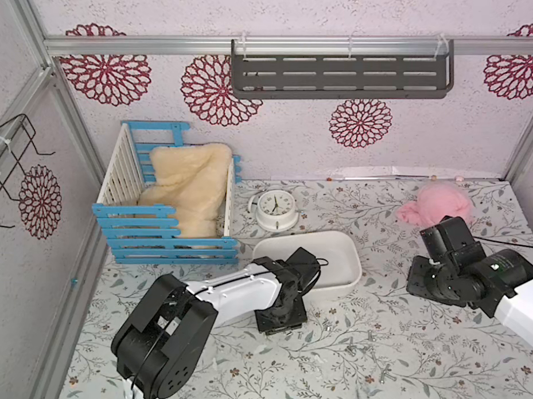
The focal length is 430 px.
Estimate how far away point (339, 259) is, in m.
1.053
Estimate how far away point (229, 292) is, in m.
0.586
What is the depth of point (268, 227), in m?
1.120
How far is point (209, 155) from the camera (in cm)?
112.9
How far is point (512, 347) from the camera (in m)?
0.922
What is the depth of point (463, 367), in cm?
89.5
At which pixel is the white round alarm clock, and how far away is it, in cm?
(275, 210), 111.6 cm
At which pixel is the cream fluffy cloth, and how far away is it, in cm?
(206, 168), 111.9 cm
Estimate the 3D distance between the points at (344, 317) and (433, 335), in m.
0.197
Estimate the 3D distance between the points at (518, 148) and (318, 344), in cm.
78.5
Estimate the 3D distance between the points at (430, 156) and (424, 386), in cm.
66.2
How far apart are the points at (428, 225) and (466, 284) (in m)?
0.112
